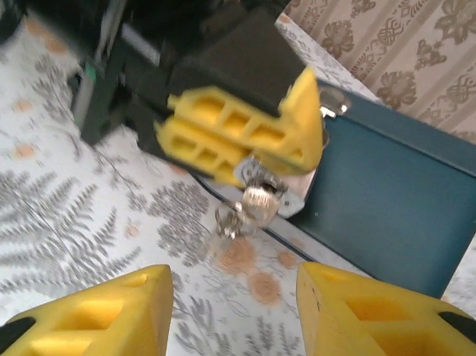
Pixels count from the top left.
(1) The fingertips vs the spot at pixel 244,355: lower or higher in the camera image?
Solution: higher
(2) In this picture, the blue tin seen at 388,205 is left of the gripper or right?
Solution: right
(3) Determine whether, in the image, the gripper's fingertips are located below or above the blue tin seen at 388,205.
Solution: below
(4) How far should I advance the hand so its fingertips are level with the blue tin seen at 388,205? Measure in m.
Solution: 0.053 m
